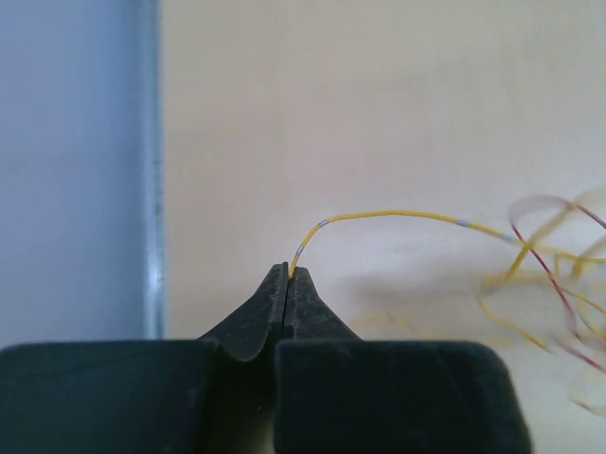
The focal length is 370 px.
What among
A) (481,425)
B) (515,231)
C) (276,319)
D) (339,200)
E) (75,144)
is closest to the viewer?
(481,425)

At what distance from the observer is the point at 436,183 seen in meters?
0.238

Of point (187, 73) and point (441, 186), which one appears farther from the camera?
point (187, 73)

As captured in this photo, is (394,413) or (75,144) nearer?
(394,413)

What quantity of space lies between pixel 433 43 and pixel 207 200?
0.195 metres

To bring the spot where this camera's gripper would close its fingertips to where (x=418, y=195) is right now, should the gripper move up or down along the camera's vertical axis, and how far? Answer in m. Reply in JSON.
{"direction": "up", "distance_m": 0.040}

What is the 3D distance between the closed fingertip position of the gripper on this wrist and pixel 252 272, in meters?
0.124

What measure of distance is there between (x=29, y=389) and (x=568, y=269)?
250mm

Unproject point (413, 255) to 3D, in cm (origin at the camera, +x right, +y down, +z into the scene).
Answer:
(6.9, 1.5, 23.7)

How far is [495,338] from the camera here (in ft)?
0.714

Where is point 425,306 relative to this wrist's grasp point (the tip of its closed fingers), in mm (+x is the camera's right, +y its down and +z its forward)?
(81, 31, 81)

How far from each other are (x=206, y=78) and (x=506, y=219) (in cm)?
24.6

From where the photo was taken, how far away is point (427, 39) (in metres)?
0.250

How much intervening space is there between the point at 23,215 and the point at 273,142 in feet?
0.567

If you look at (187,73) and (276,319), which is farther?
(187,73)

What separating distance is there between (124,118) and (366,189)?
23.3 cm

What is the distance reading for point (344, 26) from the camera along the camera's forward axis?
0.269 metres

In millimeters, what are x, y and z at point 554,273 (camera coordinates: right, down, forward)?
(144, 24, 212)

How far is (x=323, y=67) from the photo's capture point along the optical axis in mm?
270

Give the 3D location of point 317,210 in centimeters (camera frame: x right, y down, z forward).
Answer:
(0.8, -1.5, 25.9)

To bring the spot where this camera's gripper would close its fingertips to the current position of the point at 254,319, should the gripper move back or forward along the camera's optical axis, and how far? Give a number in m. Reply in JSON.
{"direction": "back", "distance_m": 0.059}

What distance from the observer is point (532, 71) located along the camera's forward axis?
0.228m

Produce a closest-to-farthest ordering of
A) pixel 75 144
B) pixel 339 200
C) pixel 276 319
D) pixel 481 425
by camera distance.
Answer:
pixel 481 425 < pixel 276 319 < pixel 339 200 < pixel 75 144

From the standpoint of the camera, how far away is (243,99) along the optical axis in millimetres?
287

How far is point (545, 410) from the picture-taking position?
206mm

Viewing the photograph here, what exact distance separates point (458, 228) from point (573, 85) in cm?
10.9

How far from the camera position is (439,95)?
0.244 metres
